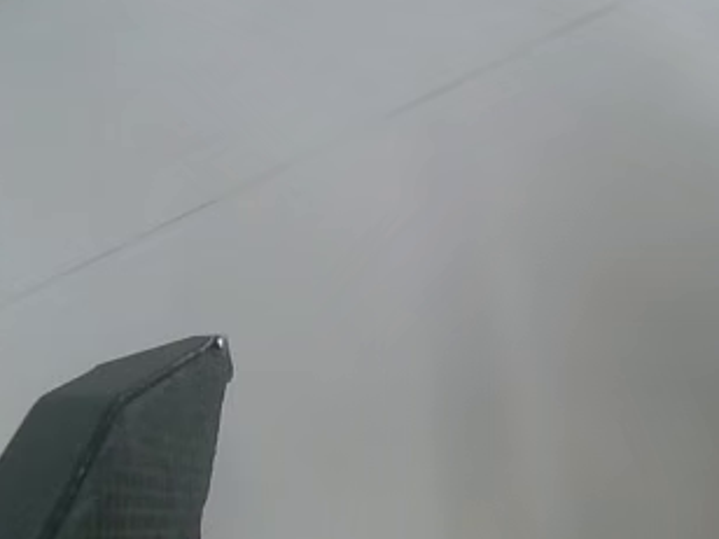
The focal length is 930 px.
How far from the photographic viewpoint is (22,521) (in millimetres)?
64

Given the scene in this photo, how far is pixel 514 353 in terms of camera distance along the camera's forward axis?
0.248 metres

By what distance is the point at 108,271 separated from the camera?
0.284m

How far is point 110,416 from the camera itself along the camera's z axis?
0.242ft

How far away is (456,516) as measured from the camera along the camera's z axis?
0.679 feet
